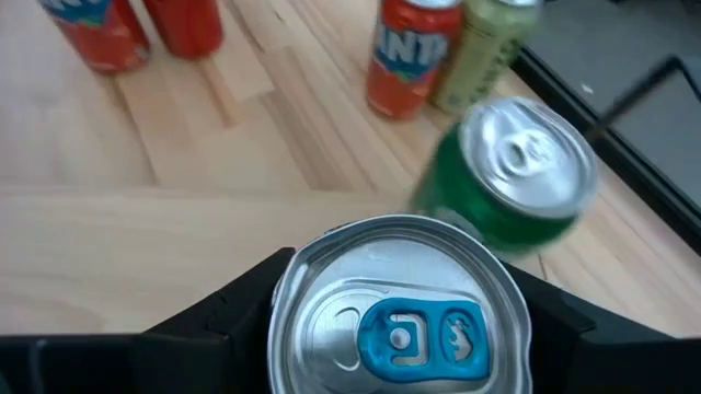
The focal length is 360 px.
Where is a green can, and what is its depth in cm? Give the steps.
Pixel: (509, 180)
Opposite edges: (443, 140), (581, 212)
Size in the image = √((581 − 443)² + (212 − 140)²) = 156 px
Real size ≈ 5.7 cm
Depth = focal length × real size / size in the image = 360 × 5.7 / 156 = 13.2 cm
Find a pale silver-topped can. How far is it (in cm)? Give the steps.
Pixel: (400, 319)
Opposite edges: (273, 304), (525, 304)
Size in the image = 525 − 273 = 252 px
Real size ≈ 5.1 cm
Depth = focal length × real size / size in the image = 360 × 5.1 / 252 = 7.3 cm
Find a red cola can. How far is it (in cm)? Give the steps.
Pixel: (186, 18)
Opposite edges: (157, 29), (221, 29)
Size in the image = 221 − 157 = 64 px
Real size ≈ 5.9 cm
Depth = focal length × real size / size in the image = 360 × 5.9 / 64 = 33.2 cm
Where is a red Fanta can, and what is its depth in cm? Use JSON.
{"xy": [417, 31], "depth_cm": 26.0}
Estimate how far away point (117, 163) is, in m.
0.308
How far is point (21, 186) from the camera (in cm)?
24.3
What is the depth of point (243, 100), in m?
0.351
